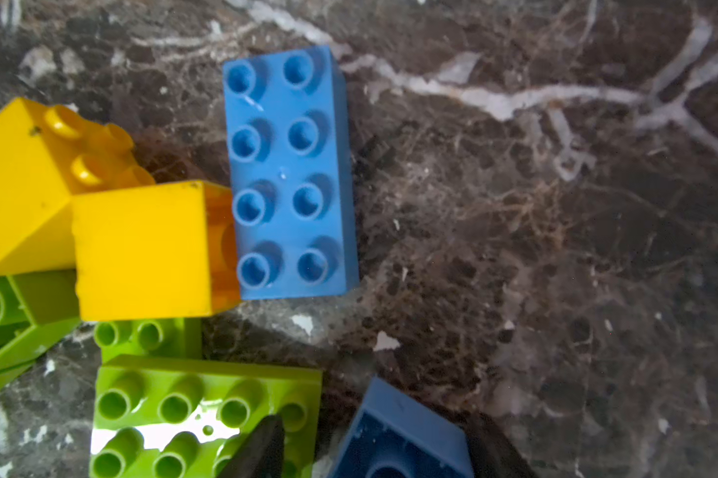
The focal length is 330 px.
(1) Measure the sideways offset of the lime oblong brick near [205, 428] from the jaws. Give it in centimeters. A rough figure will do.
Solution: left by 5
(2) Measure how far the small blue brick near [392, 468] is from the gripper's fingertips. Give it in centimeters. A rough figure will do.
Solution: 1
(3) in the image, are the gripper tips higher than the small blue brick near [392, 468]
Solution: yes
